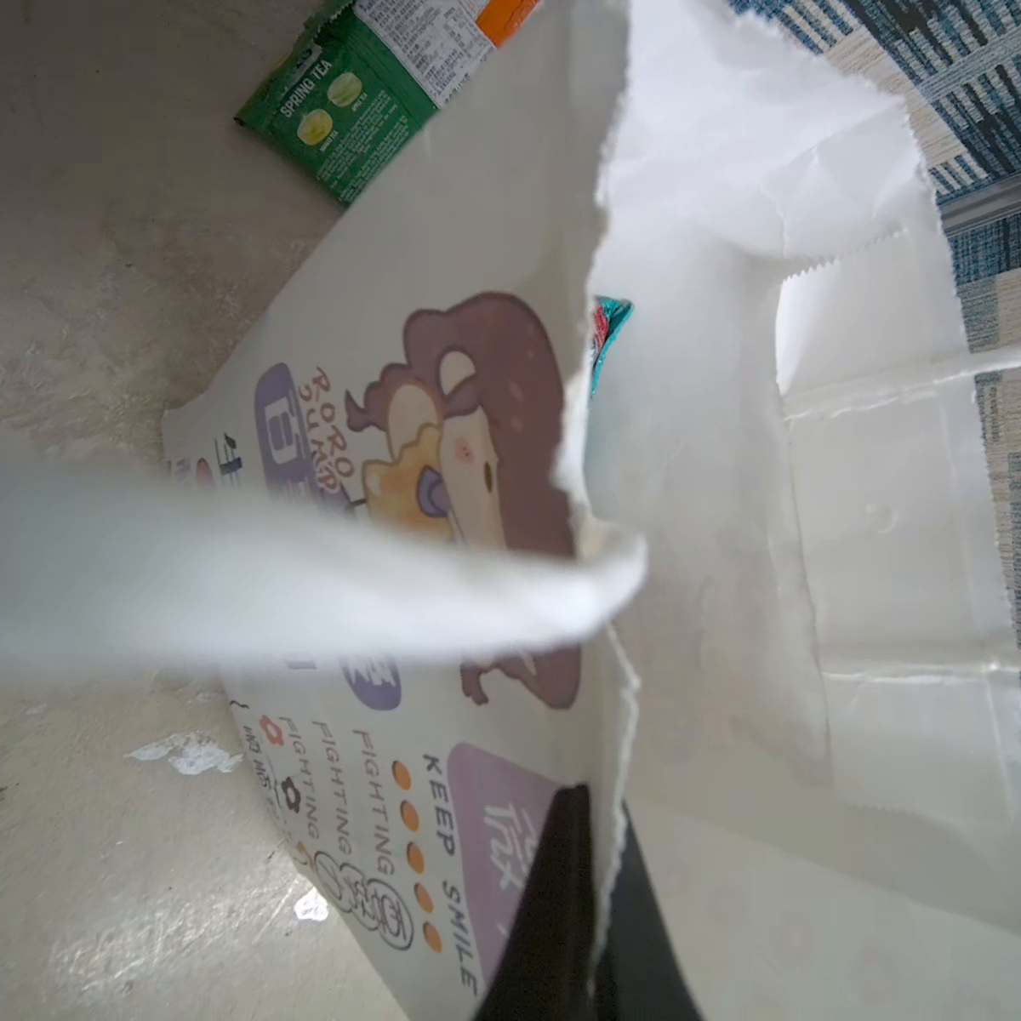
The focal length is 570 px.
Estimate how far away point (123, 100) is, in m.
0.252
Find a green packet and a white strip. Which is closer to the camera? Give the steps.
Green packet: pixel (339, 108), depth ≈ 28.6 cm
White strip: pixel (877, 388), depth ≈ 18.2 cm
Compare the depths: 18.2 < 28.6
Answer: white strip
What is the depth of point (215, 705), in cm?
26.1
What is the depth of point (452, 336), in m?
0.087
